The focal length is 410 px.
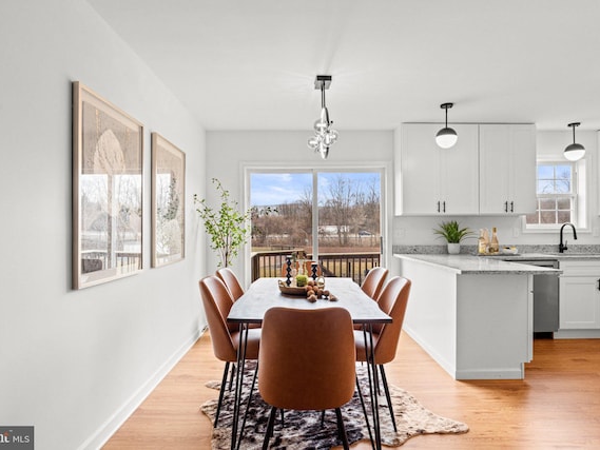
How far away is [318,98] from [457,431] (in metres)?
2.85

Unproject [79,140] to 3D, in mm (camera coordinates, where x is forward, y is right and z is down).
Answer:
(1982, -1075, -411)

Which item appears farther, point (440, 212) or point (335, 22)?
point (440, 212)

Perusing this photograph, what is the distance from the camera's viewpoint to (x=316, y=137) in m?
3.01

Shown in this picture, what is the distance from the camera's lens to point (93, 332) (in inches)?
86.0

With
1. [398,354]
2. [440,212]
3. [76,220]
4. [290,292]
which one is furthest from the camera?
[440,212]

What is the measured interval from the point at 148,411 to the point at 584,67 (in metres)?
3.99

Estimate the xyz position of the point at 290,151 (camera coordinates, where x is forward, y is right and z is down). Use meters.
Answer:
(5.02, -0.12, -0.91)

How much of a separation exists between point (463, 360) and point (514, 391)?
397 mm

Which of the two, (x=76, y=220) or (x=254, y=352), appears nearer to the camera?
(x=76, y=220)

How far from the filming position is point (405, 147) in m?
4.70

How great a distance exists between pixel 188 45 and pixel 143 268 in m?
1.55

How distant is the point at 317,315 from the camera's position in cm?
182

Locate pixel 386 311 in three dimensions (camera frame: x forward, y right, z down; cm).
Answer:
(273, 58, 58)

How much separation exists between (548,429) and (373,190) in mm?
3197

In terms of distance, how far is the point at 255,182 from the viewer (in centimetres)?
512

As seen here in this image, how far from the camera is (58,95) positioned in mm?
1874

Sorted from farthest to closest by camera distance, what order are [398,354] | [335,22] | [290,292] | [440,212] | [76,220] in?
[440,212] → [398,354] → [290,292] → [335,22] → [76,220]

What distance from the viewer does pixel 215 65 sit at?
2994 millimetres

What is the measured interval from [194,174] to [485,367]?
11.1 ft

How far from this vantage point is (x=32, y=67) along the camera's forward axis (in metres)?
1.68

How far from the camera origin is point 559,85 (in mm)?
3468

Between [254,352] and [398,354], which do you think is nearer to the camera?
[254,352]
